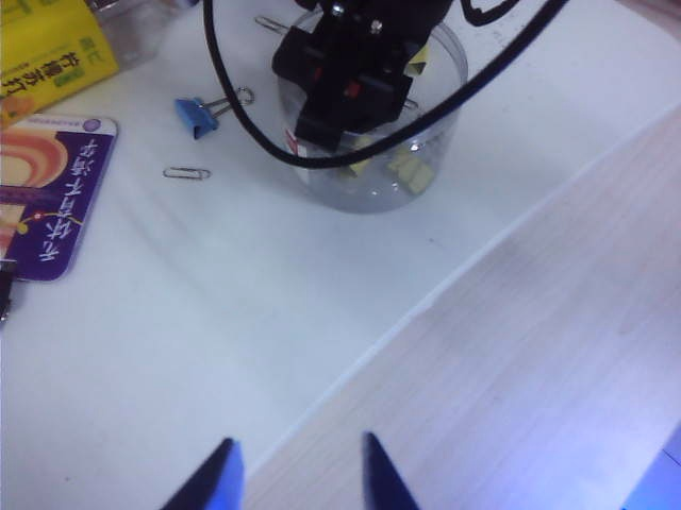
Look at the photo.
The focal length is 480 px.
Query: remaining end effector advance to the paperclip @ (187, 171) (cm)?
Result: 21.6
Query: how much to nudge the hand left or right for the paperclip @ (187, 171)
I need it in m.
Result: left by 0.091
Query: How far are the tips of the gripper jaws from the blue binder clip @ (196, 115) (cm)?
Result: 25.8
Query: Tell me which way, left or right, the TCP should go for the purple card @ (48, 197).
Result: left
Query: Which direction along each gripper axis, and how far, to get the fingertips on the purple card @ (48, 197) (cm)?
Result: left by 16.5, down by 2.6, forward by 19.3
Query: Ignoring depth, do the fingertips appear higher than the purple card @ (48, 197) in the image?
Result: No.
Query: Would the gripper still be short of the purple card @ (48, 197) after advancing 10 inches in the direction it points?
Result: No.
